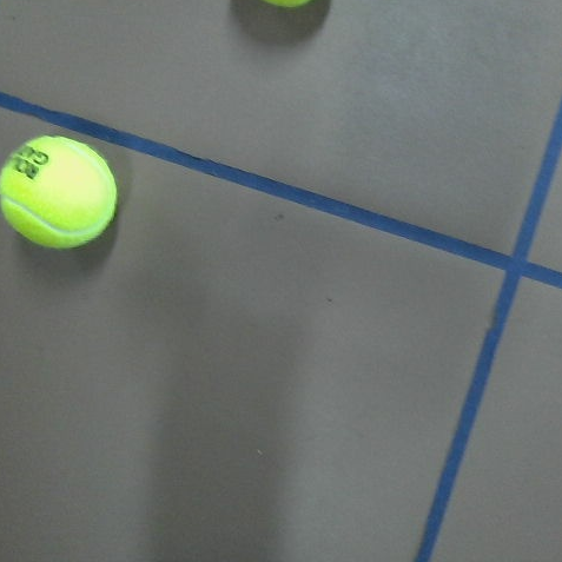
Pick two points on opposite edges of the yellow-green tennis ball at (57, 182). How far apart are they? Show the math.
Real size ≈ 6.7 cm
Endpoints: (57, 137), (57, 248)
Size in pixels = 248 - 137 = 111 px
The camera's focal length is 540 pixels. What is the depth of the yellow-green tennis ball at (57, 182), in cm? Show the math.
Distance = focal length × real size / size in pixels = 540 × 6.7 / 111 = 32.6 cm
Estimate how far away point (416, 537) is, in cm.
36.2
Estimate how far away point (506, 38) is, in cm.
36.5
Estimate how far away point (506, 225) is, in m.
0.363
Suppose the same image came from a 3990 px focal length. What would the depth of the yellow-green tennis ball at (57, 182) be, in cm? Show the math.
Distance = focal length × real size / size in pixels = 3990 × 6.7 / 111 = 240.8 cm
